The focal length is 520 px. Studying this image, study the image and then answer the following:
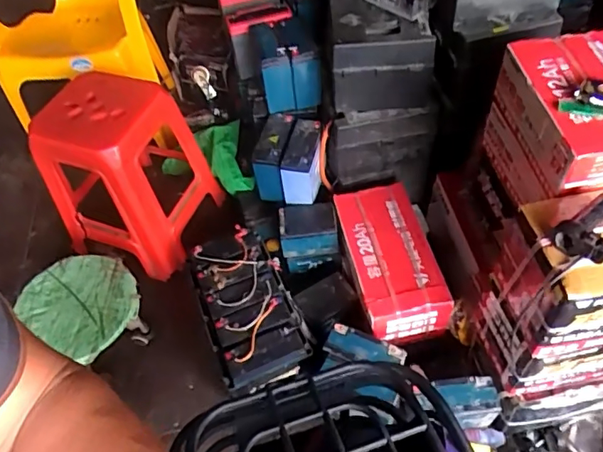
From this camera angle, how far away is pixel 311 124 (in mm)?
1375

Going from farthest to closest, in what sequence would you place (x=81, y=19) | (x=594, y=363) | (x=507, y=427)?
(x=81, y=19), (x=507, y=427), (x=594, y=363)

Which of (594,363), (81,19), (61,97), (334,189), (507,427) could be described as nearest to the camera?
(594,363)

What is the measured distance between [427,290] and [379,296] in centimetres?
11.2

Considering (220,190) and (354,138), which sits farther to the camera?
(220,190)

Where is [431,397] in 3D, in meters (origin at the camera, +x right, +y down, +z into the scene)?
(0.145, 0.192, 0.581)

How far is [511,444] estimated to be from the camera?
3.838 feet

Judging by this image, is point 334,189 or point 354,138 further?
point 334,189

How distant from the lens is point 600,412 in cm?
116.2

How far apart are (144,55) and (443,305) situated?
3.666 feet

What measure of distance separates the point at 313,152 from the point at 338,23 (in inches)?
12.02

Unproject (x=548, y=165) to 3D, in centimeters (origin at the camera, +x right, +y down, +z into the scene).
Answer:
(42.5, -10.4, 89.0)

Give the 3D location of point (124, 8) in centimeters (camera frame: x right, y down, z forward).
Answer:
(-48.9, -59.9, 143.8)

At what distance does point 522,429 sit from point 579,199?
582mm

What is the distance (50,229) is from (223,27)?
3.245 feet

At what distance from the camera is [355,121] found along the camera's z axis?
129.7cm

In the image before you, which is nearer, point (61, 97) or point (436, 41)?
point (436, 41)

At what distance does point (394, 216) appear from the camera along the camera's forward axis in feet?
4.447

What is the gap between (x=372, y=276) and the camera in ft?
4.094

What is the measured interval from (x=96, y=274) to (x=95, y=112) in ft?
1.372

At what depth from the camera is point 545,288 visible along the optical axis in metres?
0.815

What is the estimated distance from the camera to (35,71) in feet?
4.928

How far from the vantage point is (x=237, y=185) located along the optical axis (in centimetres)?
153.7
